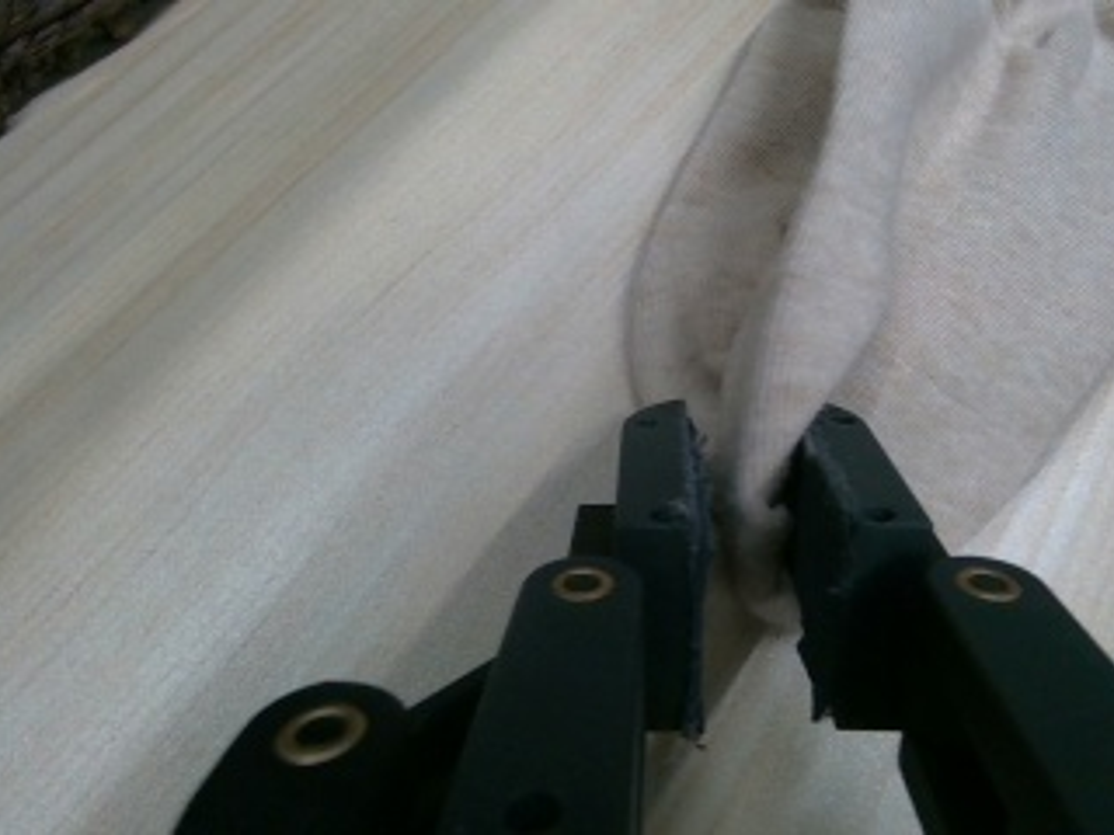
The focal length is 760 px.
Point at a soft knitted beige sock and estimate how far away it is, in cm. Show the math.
Position in the image: (941, 189)
Endpoints: (699, 137), (1109, 361)
Span in pixels = √((1109 - 699)² + (361 - 137)²) = 467 px
Real span ≈ 8.5 cm
Depth = focal length × real span / span in pixels = 760 × 8.5 / 467 = 13.8 cm
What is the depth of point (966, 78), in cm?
14.2
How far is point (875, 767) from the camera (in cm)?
10.7
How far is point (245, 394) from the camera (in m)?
0.114
